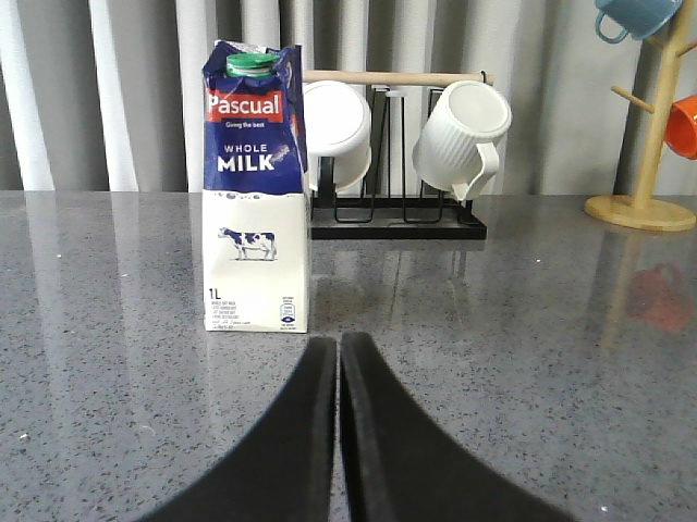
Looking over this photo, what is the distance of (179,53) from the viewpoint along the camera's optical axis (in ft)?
2.415

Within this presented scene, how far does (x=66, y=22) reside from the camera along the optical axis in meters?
0.700

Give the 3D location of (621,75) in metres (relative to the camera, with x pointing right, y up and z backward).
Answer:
(0.378, 0.225, -0.749)

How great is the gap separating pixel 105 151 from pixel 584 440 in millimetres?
702

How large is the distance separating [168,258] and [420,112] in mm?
406

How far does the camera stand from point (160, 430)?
11.62 inches

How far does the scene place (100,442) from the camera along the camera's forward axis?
0.286 m

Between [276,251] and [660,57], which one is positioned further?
[660,57]

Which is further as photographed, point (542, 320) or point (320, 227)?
point (320, 227)

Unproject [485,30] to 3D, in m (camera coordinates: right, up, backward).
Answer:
(0.183, 0.277, -0.721)

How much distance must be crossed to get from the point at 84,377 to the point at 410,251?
1.082 feet

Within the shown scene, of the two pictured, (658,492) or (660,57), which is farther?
(660,57)

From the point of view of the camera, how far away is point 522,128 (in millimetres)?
817

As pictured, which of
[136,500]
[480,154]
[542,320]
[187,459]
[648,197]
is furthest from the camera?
[648,197]

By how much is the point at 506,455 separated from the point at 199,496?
0.258 m

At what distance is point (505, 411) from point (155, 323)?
25.7cm

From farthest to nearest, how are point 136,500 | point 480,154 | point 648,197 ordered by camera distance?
1. point 648,197
2. point 480,154
3. point 136,500

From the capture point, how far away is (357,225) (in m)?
0.613

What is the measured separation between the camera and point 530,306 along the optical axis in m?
0.449

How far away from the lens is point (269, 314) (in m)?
0.386

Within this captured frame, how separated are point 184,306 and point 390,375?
367 mm

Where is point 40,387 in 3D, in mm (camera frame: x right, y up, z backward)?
(-188, -92, -328)

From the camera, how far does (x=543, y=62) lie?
2.585 feet
